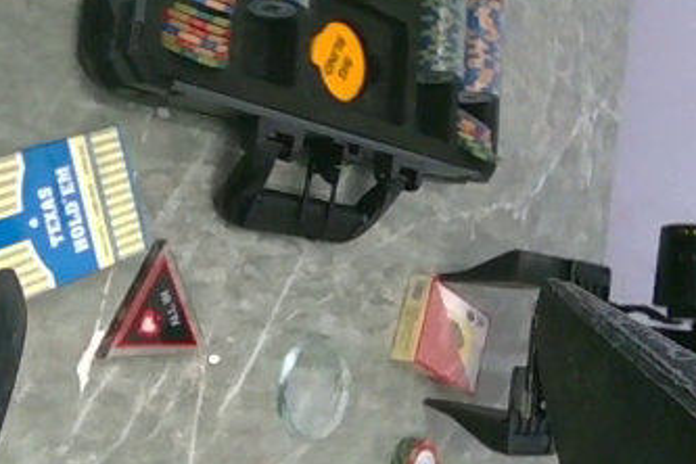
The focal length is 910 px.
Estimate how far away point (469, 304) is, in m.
0.689
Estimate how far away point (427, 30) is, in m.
0.587
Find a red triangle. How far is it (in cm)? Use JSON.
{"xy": [149, 327], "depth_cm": 47.3}
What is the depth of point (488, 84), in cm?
62.7
